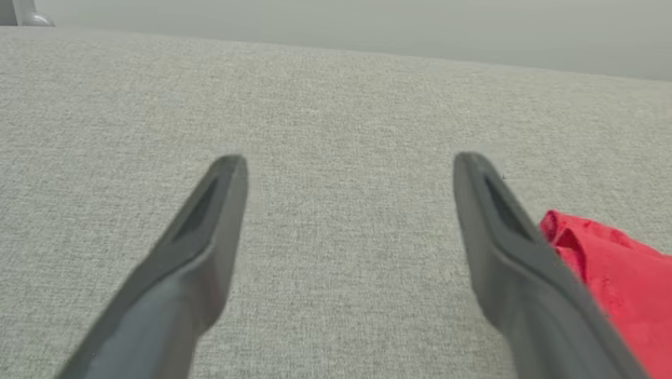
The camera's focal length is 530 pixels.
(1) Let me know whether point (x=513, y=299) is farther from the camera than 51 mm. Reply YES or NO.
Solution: YES
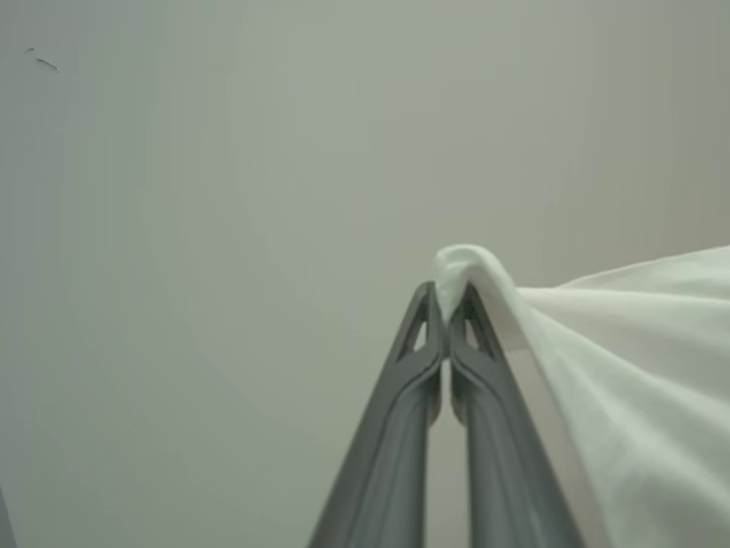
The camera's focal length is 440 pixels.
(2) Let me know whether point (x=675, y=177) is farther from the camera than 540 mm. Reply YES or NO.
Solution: NO
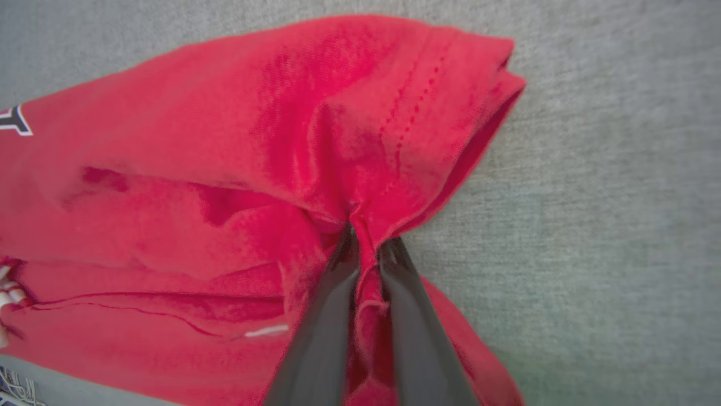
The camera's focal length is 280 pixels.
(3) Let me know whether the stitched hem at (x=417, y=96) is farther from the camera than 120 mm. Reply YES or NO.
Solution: NO
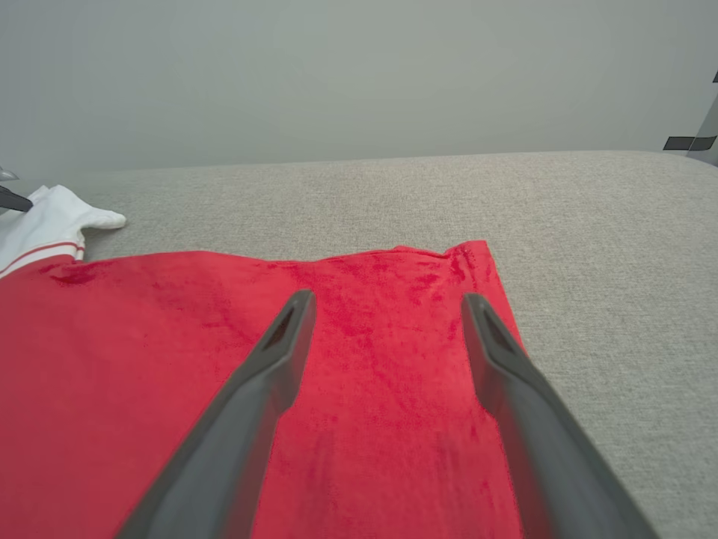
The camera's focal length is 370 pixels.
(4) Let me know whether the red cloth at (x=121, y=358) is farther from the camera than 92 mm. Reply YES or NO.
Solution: YES
